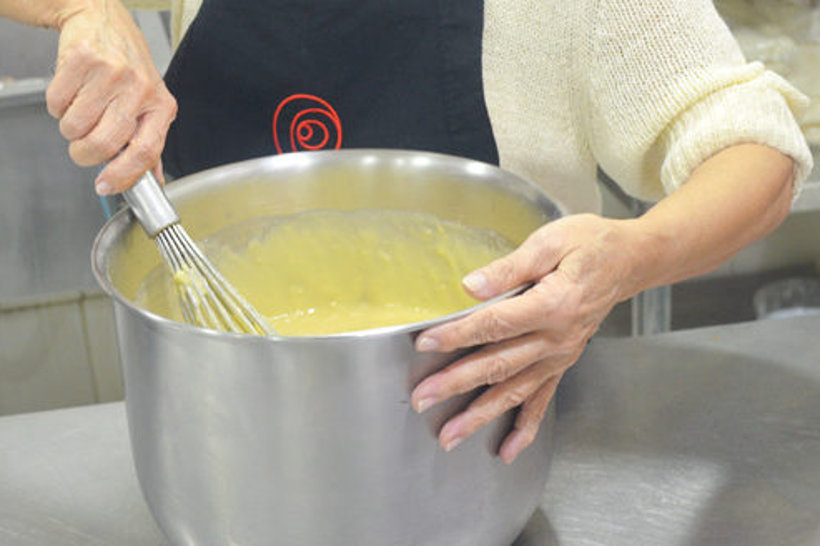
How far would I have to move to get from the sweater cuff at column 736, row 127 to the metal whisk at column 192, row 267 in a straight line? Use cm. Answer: 39.5 cm or so.
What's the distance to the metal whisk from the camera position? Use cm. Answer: It's about 102.7 cm away.
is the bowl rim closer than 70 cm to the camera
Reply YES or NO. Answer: NO.
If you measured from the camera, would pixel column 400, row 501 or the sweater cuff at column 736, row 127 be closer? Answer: Pixel column 400, row 501 is the nearer one.
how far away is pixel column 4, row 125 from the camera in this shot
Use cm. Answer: 185.5 cm from the camera.
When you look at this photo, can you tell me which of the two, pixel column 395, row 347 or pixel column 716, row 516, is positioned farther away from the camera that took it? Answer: I think pixel column 716, row 516.
